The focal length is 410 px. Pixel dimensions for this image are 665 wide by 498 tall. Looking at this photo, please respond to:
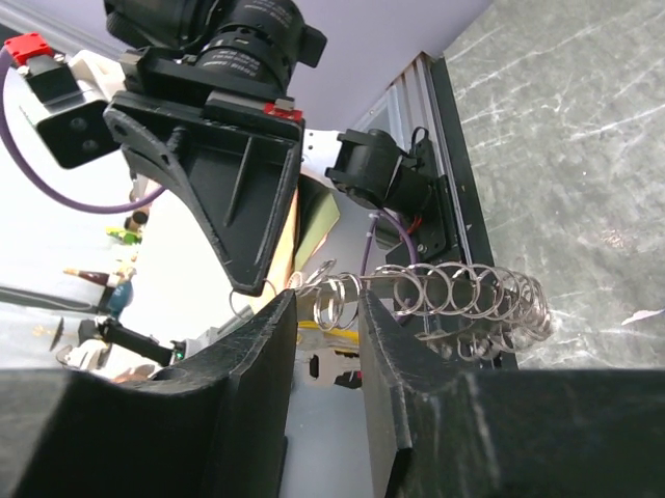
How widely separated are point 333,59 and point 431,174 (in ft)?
1.02

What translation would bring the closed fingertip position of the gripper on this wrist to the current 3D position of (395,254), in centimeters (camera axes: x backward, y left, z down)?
(-44.4, -8.5, -0.7)

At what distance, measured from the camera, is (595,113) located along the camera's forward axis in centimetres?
40.6

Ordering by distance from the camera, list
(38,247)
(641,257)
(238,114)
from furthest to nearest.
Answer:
1. (38,247)
2. (641,257)
3. (238,114)

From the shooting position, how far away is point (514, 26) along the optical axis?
21.48 inches

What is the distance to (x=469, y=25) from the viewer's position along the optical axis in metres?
0.66

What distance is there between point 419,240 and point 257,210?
381 millimetres

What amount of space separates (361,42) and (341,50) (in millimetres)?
38

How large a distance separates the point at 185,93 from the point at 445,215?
39.0 centimetres

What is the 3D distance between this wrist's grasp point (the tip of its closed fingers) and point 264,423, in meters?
0.07

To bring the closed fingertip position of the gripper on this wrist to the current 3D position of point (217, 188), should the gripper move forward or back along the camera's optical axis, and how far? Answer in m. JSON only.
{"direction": "forward", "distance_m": 0.057}

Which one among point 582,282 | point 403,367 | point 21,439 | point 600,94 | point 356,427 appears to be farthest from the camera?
point 356,427

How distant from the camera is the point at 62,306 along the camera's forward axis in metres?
2.19

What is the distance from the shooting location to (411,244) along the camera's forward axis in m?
0.55

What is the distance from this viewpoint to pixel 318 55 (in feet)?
1.00

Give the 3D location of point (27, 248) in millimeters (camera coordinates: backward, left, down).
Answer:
(-2226, 1726, 9)

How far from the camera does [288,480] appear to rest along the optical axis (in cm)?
64.3

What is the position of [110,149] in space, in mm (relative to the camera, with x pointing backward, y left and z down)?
(-249, 141, -60)

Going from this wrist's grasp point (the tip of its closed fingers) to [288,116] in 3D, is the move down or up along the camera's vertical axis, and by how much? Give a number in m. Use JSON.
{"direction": "up", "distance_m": 0.084}

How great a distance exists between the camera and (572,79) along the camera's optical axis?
0.44 metres

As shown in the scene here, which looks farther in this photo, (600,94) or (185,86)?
(600,94)

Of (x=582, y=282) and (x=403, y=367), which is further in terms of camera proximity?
(x=582, y=282)

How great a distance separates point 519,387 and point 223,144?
0.21m

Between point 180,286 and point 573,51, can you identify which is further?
point 180,286

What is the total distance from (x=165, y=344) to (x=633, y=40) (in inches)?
43.53

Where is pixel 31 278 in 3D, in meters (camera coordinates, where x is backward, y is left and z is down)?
(-2.172, 1.661, 0.171)

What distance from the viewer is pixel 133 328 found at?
2061mm
